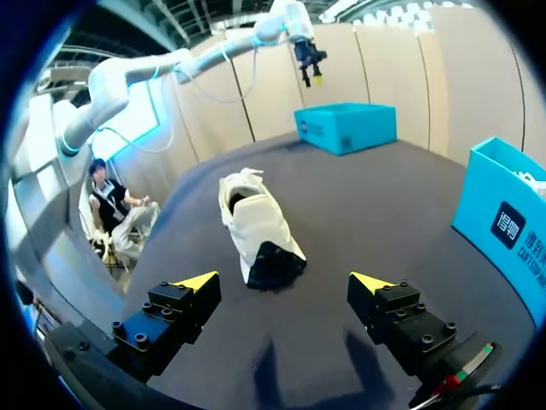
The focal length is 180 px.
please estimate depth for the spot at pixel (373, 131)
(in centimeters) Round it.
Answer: 53
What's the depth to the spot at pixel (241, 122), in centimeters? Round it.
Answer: 159
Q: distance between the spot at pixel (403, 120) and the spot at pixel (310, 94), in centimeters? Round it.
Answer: 118
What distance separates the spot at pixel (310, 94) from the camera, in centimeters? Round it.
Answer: 169
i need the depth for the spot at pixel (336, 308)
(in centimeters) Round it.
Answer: 18
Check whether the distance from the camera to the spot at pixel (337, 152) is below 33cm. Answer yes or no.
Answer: no
